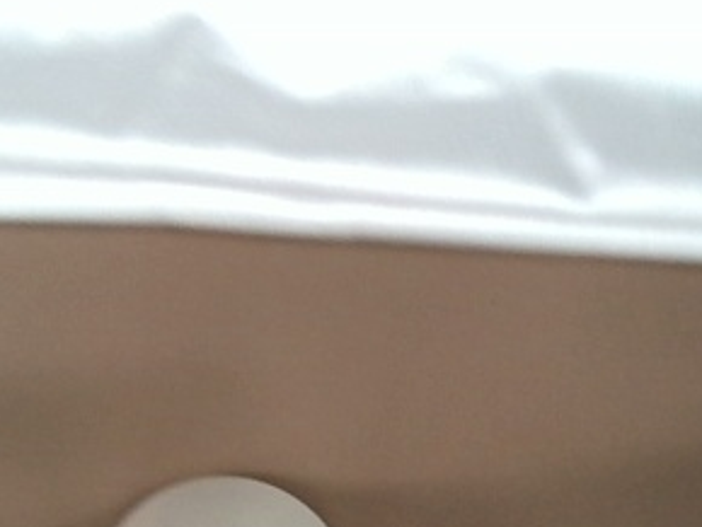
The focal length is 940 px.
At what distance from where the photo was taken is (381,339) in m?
0.308

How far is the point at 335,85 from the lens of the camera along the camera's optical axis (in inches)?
11.82

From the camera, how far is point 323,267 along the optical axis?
307 millimetres

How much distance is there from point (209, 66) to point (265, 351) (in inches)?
3.64

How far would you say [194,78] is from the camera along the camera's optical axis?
30.0 cm

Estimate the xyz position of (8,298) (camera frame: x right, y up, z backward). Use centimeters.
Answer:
(-11.4, -1.2, -30.6)

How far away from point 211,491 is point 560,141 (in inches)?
6.15

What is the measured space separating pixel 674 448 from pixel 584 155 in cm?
10.1

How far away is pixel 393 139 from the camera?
300 mm

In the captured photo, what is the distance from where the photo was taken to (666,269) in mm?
308

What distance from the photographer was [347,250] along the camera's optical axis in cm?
30.7

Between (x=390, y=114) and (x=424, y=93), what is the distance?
1.2 cm

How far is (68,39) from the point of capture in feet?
0.982

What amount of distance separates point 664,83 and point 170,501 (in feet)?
0.665

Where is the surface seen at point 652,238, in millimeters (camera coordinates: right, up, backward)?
(94, 7, -303)

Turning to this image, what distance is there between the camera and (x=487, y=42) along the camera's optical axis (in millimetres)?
301

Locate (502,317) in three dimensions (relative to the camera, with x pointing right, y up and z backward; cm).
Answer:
(4.9, -1.8, -30.8)

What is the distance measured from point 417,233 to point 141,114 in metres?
0.095
